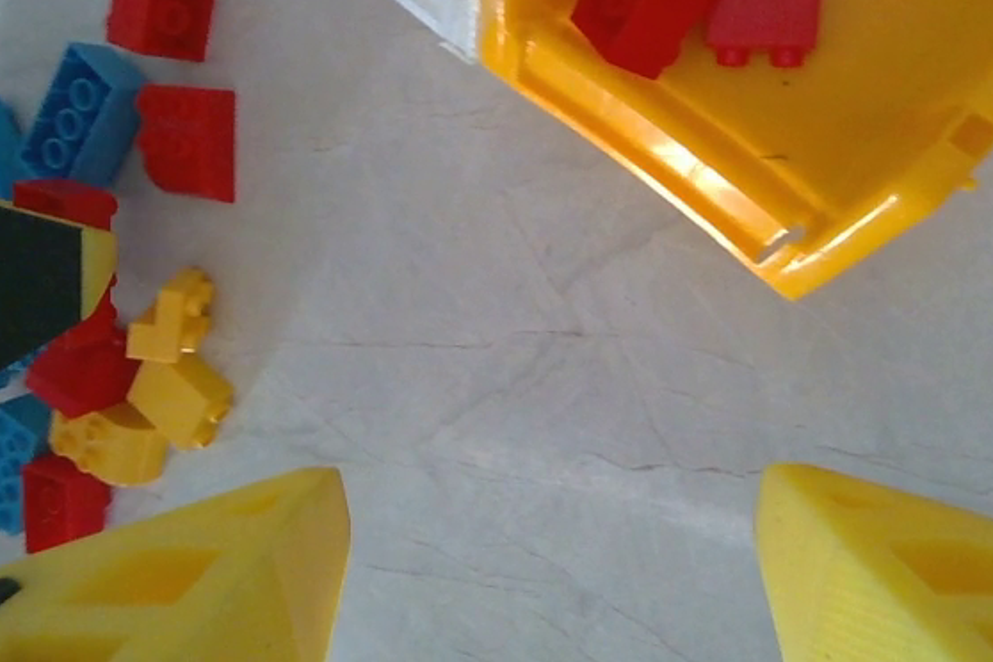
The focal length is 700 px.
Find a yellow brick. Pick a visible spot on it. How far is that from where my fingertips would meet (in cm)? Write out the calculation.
Where the fingertips would meet: pixel (549, 502), depth ≈ 9.3 cm
Yellow brick: pixel (184, 397), depth ≈ 30.4 cm
Ahead = object depth - fingertip depth = 30.4 - 9.3 = 21.1 cm
Right of the fingertips ≈ -15.6 cm
Down from the fingertips ≈ 3.4 cm
Straight-line distance = √(ahead² + right² + down²) = √(21.1² + (-15.6)² + 3.4²) = 26.5 cm
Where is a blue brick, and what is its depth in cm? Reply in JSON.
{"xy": [80, 137], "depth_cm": 29.8}
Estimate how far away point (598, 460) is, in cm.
25.7
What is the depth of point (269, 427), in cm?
30.9
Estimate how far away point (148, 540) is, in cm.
7.1
